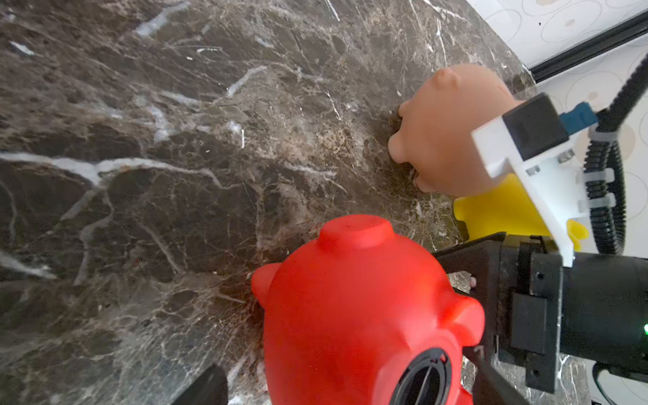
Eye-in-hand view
[request] Report the depth value at point (194, 279). I need it in metres.
[reply] 0.171 m.
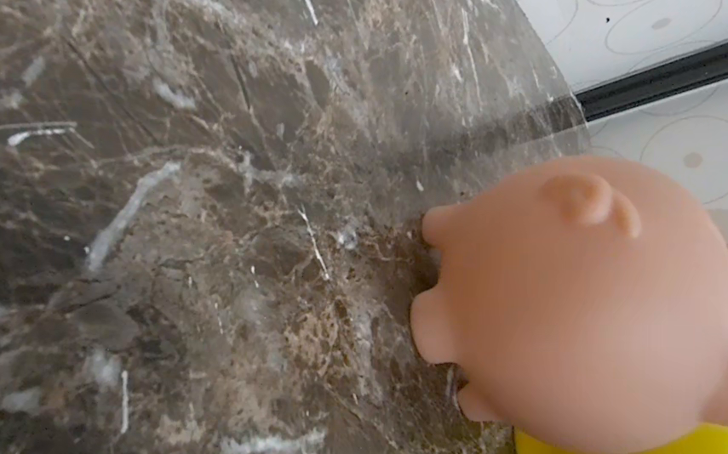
[request] Report the depth value at point (524, 313). I need it in metres.
[reply] 0.226 m.
